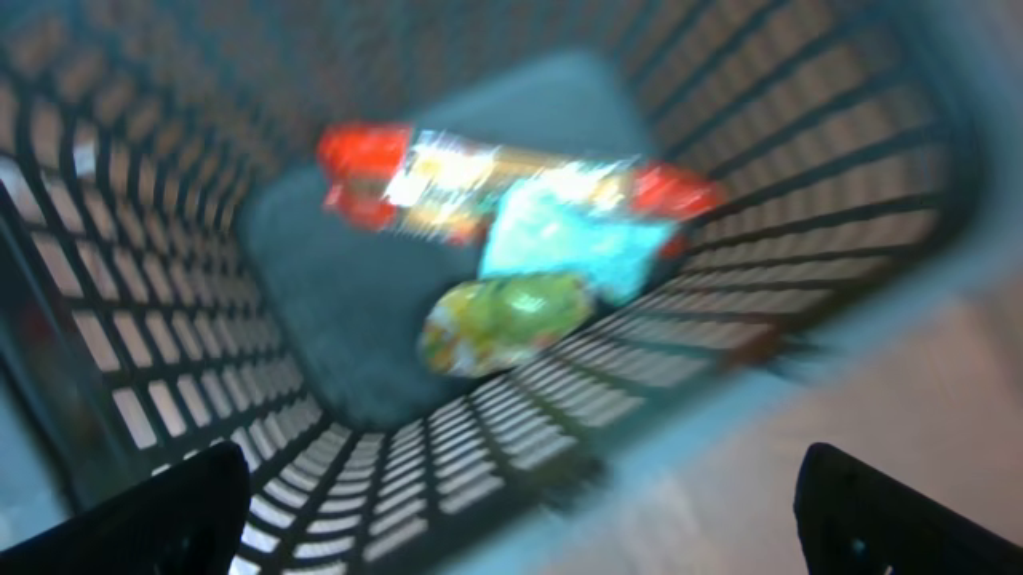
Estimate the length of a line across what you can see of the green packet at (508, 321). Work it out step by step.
Physical size ≈ 14.3 cm
Edges: (419, 340), (592, 305)
Size in the image = √((592 − 419)² + (340 − 305)²) = 177 px
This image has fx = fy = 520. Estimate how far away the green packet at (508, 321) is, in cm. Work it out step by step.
Depth = focal length × physical size / size in the image = 520 × 14.3 / 177 = 42.0 cm
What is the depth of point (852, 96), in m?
0.29
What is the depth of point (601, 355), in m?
0.34
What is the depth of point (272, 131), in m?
0.37
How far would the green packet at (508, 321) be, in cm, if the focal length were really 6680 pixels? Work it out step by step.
Depth = focal length × physical size / size in the image = 6680 × 14.3 / 177 = 539.7 cm
